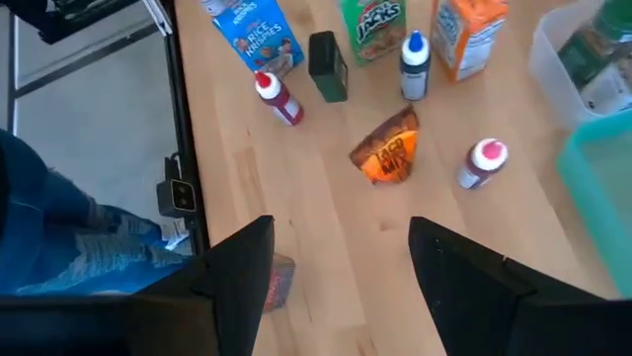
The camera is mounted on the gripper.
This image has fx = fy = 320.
### Is a small leftward camera yaw a good way to centre the blue-capped bottle seen at x=416, y=45? Return JSON.
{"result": "no"}

### Measuring in pixels up from the bottom edge of the photo, is the orange taco mix packet seen at x=382, y=156 at a lesser height than the blue-capped bottle seen at x=416, y=45? Return JSON.
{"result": "yes"}

